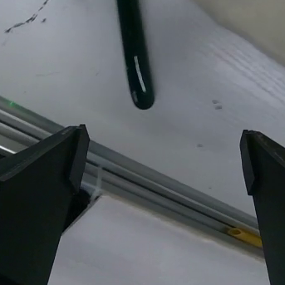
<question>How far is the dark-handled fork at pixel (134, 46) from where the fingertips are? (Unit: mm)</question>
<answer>It measures 59 mm.</answer>
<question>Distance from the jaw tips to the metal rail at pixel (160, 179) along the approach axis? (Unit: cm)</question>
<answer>3.7 cm in the pointing direction.</answer>
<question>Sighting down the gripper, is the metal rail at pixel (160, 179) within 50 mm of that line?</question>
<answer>No.</answer>
